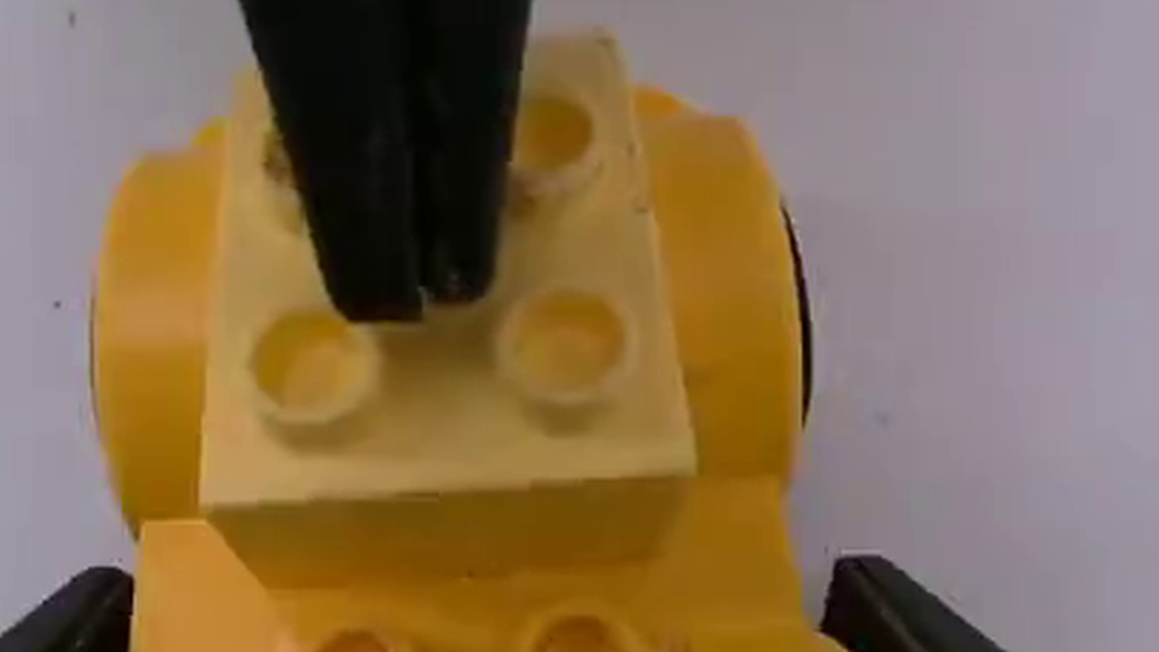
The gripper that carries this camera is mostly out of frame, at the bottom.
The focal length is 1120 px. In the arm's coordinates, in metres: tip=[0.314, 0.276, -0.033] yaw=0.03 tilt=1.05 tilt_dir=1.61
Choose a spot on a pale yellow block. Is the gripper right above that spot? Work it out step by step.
Pale yellow block: pixel (432, 457)
Going straight down, the gripper lands at: (496, 627)
Offset right in the picture ~ -0.004 m
Offset up in the picture ~ 0.004 m
Picture right, in the arm's axes = (cos(yaw), sin(yaw)) = (cos(0.03), sin(0.03)) = (1.000, 0.030)
Picture up, in the arm's axes = (-sin(yaw), cos(yaw)) = (-0.030, 1.000)
Move = offset right * picture right + offset up * picture up = -0.004 * (1.000, 0.030) + 0.004 * (-0.030, 1.000) = (-0.004, 0.004) m
Target = tip + move = (0.314, 0.276) + (-0.004, 0.004) = (0.310, 0.280) m
Distance to move = sqrt((-0.004)**2 + 0.004**2) = 0.006 m
Lined up (within 0.02 m)? 0.006 < 0.02, so yes
